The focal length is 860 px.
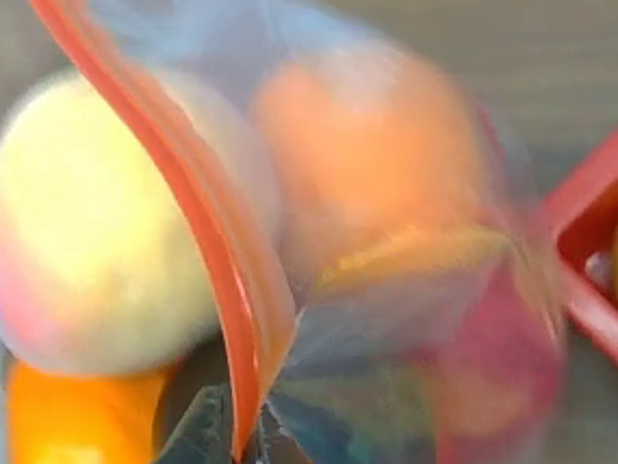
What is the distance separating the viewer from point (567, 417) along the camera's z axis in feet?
1.246

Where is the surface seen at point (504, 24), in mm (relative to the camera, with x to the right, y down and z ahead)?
(91, -97, 420)

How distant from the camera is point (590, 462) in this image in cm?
37.3

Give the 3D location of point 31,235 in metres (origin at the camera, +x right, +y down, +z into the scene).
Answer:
(-0.057, 0.001, 0.173)

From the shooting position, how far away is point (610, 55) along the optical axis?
1.318 feet

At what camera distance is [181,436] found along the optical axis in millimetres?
112

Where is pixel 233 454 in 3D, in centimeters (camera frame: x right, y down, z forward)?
(-1.0, 2.8, 10.7)

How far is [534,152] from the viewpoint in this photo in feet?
1.327

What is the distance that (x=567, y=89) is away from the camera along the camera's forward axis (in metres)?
0.405

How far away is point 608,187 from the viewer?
1.047 ft

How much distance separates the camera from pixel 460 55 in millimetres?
424

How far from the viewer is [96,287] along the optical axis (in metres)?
0.173
